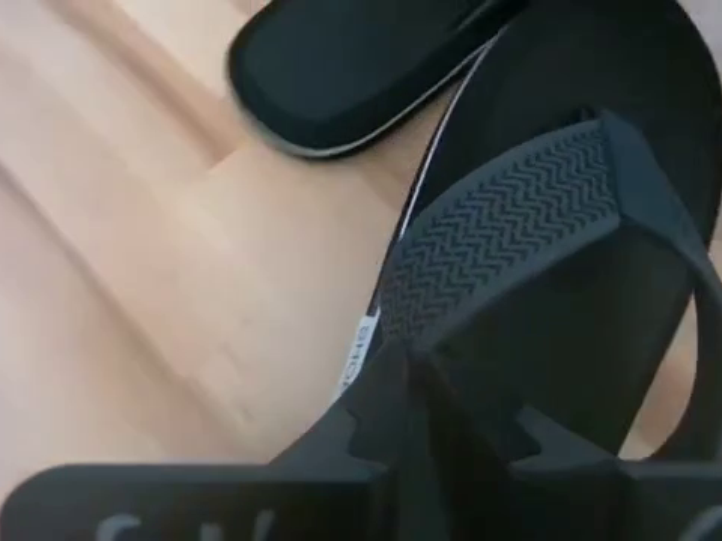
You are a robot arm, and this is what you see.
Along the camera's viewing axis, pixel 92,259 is 8.5in out.
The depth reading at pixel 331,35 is 8.7in.
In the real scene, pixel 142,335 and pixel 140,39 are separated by 6.0in, point to point.
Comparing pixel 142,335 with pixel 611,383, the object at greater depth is pixel 142,335.
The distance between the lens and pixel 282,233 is 8.4in.
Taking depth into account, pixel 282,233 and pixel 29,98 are 5.8in apart.
